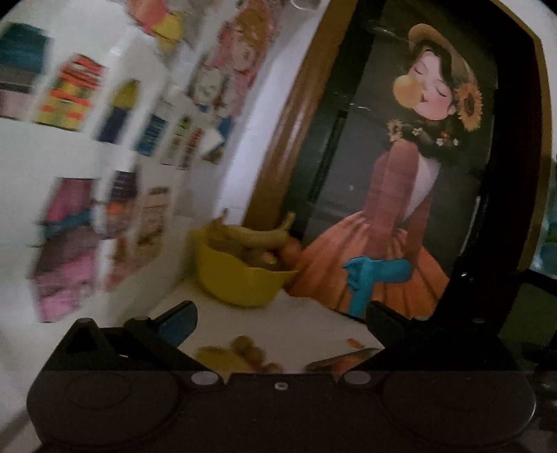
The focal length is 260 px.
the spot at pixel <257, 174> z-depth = 60cm.
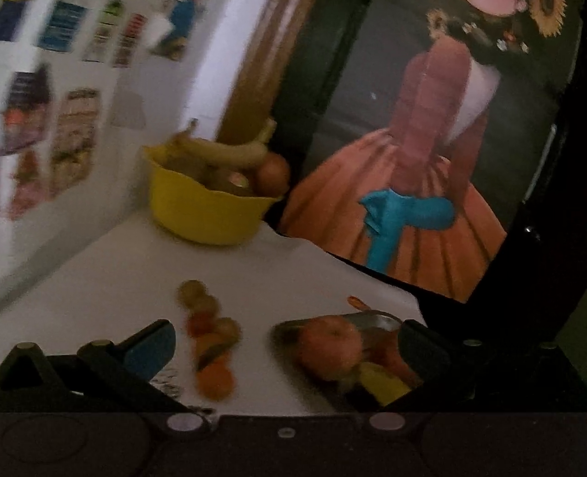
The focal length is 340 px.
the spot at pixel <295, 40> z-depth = 53cm.
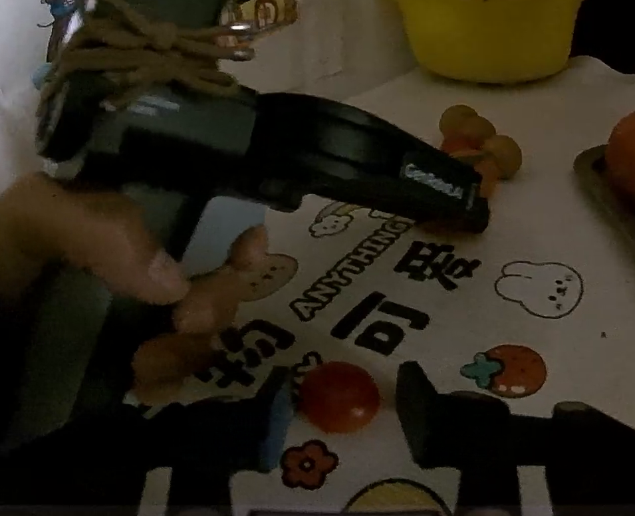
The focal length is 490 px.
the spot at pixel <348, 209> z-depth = 28cm.
